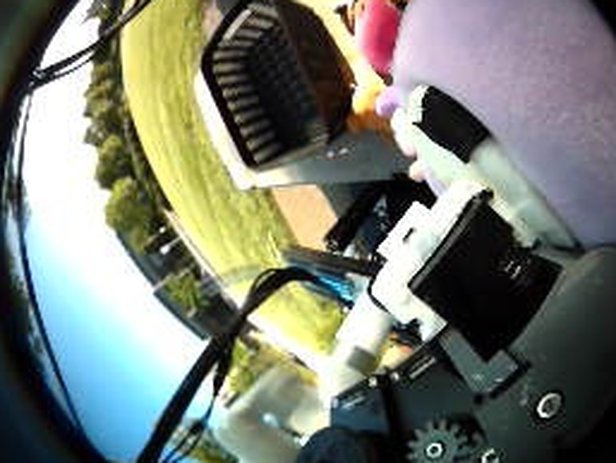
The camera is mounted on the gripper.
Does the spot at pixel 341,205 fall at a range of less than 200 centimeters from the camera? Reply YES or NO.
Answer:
YES
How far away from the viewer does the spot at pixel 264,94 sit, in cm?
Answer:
Approx. 42.7 centimeters
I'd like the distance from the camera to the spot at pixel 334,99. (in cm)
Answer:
Approx. 26.1 centimeters
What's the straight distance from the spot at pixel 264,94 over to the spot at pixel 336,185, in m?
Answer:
Approx. 0.816 meters
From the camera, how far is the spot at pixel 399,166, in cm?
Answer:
Approx. 35.8 centimeters
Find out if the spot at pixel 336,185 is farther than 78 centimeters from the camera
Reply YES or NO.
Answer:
YES
